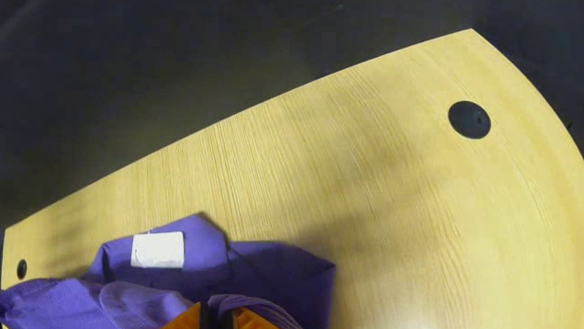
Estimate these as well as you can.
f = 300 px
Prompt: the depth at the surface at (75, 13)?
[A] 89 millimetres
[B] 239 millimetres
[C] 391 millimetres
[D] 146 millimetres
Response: [D] 146 millimetres

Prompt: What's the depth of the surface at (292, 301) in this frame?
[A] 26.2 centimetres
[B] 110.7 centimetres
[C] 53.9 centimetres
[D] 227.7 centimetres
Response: [A] 26.2 centimetres

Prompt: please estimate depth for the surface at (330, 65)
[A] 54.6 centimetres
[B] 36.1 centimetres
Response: [B] 36.1 centimetres

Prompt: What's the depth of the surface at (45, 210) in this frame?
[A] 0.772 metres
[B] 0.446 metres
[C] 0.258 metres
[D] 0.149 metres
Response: [B] 0.446 metres

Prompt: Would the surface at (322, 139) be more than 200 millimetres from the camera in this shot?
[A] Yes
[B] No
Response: [A] Yes

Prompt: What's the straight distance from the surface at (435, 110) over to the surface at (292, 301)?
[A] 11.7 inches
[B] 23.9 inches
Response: [A] 11.7 inches

